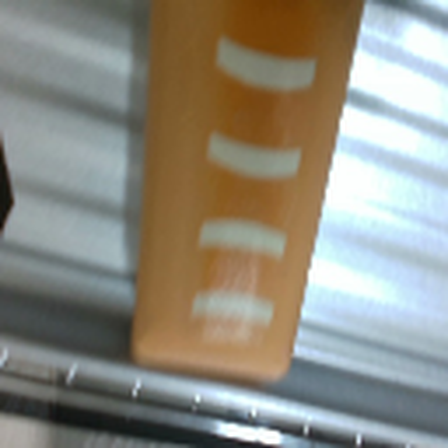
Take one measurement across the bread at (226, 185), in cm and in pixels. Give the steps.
Actual size ≈ 4.3 cm
Edge pixels: (145, 181), (323, 191)
Size in pixels = √((323 - 145)² + (191 - 181)²) = 178 px
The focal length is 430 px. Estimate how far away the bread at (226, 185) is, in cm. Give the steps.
Distance from the camera = focal length × actual size / size in pixels = 430 × 4.3 / 178 = 10.4 cm
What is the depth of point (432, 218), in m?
0.137
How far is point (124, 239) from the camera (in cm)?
12.8
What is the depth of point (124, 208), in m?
0.125
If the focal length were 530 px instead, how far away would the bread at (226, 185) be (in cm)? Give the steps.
Distance from the camera = focal length × actual size / size in pixels = 530 × 4.3 / 178 = 12.8 cm
